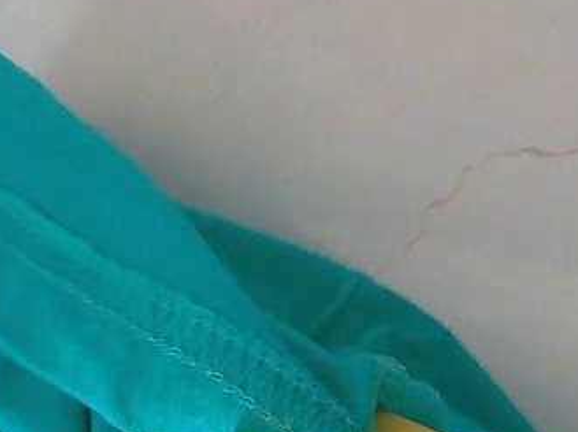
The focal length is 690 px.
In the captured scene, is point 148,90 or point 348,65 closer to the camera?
point 348,65

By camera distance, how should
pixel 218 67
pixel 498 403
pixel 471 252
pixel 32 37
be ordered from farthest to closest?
pixel 32 37, pixel 218 67, pixel 471 252, pixel 498 403

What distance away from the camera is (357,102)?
0.945 feet

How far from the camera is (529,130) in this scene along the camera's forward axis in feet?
0.819

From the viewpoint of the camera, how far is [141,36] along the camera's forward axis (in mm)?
359

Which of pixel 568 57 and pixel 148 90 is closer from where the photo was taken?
pixel 568 57

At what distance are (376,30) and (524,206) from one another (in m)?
0.103

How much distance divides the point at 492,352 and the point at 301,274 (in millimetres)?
77

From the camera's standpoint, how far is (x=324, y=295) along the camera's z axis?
0.259 metres

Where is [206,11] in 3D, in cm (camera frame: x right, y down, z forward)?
(-4.0, -10.1, 34.3)

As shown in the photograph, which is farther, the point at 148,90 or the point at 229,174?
the point at 148,90

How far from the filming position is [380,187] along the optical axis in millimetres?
272

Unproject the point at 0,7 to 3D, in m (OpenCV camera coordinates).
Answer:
(-0.171, -0.124, 0.422)

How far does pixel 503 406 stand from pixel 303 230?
105 millimetres

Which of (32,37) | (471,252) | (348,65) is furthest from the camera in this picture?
(32,37)

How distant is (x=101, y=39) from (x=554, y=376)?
28.1 centimetres

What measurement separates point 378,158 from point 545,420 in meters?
0.116

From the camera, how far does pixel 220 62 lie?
32.9 cm

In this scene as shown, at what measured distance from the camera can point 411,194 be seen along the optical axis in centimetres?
26.4

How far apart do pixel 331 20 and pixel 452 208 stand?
108 millimetres

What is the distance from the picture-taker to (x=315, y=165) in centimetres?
28.9

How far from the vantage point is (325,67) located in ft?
0.985

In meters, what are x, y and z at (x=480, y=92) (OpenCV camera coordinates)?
(0.075, -0.048, 0.263)
